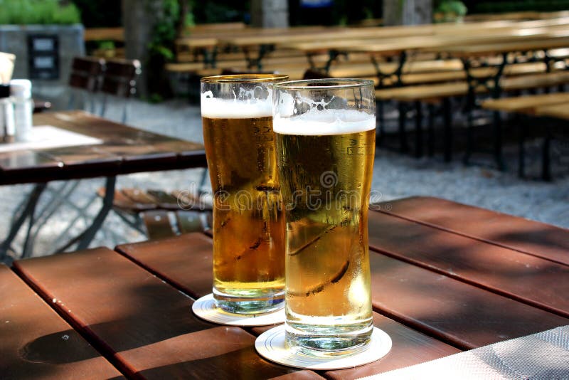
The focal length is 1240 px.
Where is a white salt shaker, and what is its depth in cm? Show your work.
Position in the image: (22, 107)
Endpoints: (20, 79), (24, 140)
Size in pixels = sqrt((24 - 20)^2 + (140 - 79)^2) = 61 px
Actual size: about 10.0 cm
Distance = focal length * actual size / size in pixels = 1240 * 10.0 / 61 = 203.3 cm
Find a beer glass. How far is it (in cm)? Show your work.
Position in the image: (326, 211)
Endpoints: (324, 79), (328, 354)
Size in pixels = sqrt((328 - 324)^2 + (354 - 79)^2) = 275 px
Actual size: about 20.6 cm
Distance = focal length * actual size / size in pixels = 1240 * 20.6 / 275 = 92.9 cm
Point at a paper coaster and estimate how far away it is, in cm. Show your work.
Position in the image: (306, 361)
Endpoints: (254, 347), (388, 351)
Size in pixels = sqrt((388 - 254)^2 + (351 - 347)^2) = 134 px
Actual size: about 9.9 cm
Distance = focal length * actual size / size in pixels = 1240 * 9.9 / 134 = 91.6 cm
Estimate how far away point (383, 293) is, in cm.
105.6
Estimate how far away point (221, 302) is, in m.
1.017
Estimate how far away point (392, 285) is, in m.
1.079
